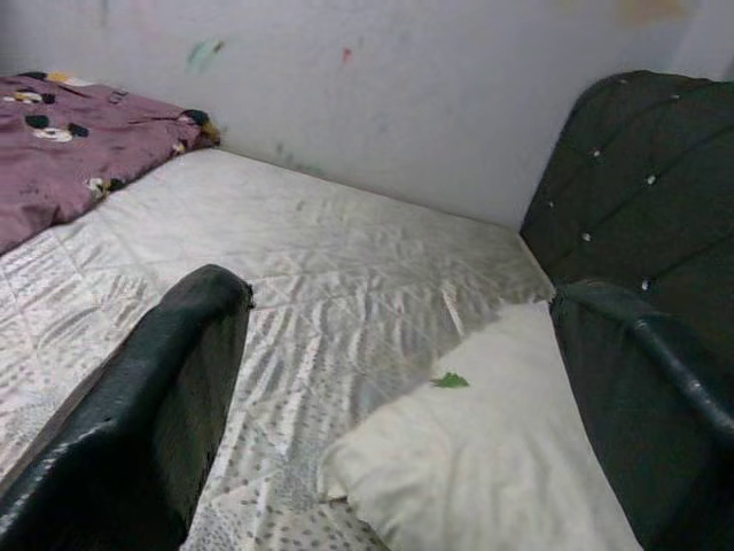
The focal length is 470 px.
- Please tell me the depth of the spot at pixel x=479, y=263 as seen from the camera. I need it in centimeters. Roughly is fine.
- 120 centimeters.
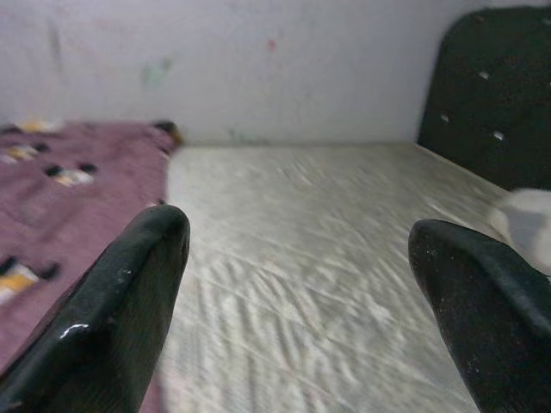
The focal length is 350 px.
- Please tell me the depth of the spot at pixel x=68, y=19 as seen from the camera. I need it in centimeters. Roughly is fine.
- 106 centimeters.
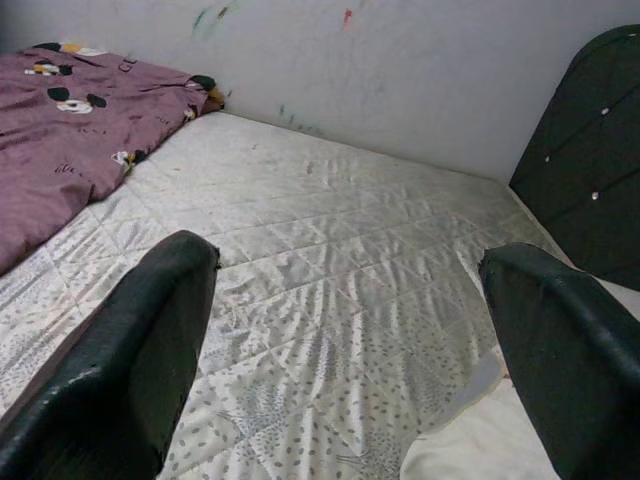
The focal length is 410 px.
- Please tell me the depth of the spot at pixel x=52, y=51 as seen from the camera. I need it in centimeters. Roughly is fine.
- 123 centimeters.
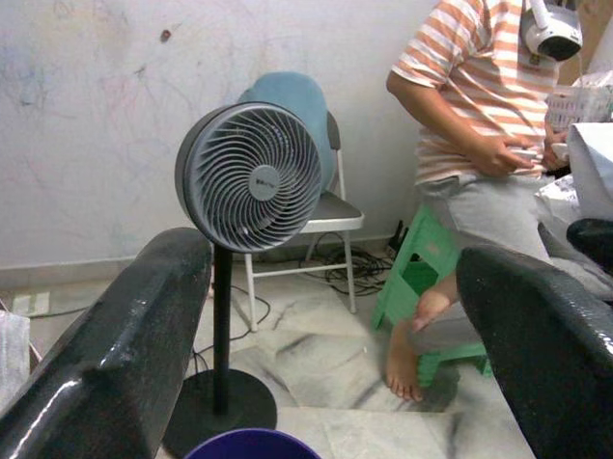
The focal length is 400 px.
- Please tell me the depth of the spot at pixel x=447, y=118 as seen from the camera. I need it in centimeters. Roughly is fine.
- 95 centimeters.
